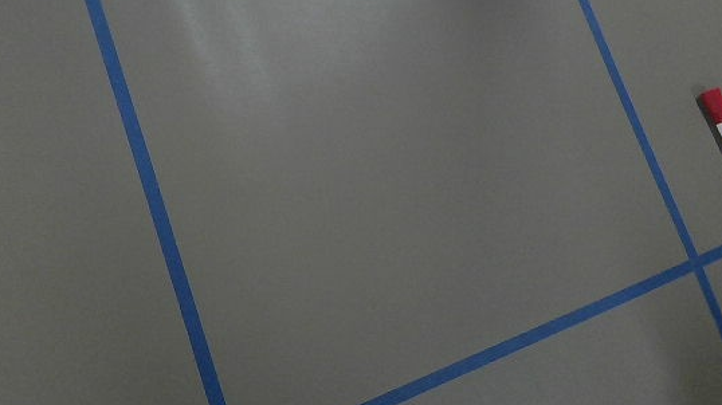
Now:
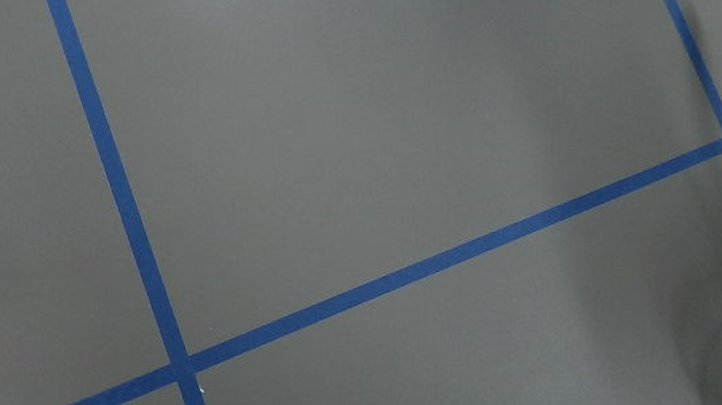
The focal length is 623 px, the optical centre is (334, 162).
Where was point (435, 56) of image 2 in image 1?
[449, 192]
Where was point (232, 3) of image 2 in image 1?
[283, 147]
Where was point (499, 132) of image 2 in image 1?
[502, 257]
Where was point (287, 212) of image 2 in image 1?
[326, 329]
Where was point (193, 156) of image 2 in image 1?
[249, 280]
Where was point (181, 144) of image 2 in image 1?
[239, 269]
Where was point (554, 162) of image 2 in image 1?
[548, 283]
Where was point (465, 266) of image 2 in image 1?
[473, 375]
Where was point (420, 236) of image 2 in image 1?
[436, 349]
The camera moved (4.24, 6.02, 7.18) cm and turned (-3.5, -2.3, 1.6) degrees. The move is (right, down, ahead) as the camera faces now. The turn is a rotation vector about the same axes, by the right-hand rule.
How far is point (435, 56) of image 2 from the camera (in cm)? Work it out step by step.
Same point in image 1: (449, 192)
Lens distortion: small
Without the rotation = (449, 192) rotated by (3.5, 2.3, -1.6) degrees = (475, 150)
Parallax in y = 150 − 56 = 94 px
Pixels from centre = 150 − 162 = -12 px
Depth = (focal length × move down − pixels from centre × move ahead) / parallax = (623 × 6.02 − (-12) × 7.18) / 94 = (3750.46 − (-86.16)) / 94 = 3836.62 / 94 = 40.8 cm
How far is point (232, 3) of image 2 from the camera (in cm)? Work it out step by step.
Same point in image 1: (283, 147)
Lens distortion: small
Without the rotation = (283, 147) rotated by (3.5, 2.3, -1.6) degrees = (307, 110)
Parallax in y = 110 − 3 = 107 px
Pixels from centre = 110 − 162 = -52 px
Depth = (focal length × move down − pixels from centre × move ahead) / parallax = (623 × 6.02 − (-52) × 7.18) / 107 = (3750.46 − (-373.36)) / 107 = 4123.82 / 107 = 38.5 cm
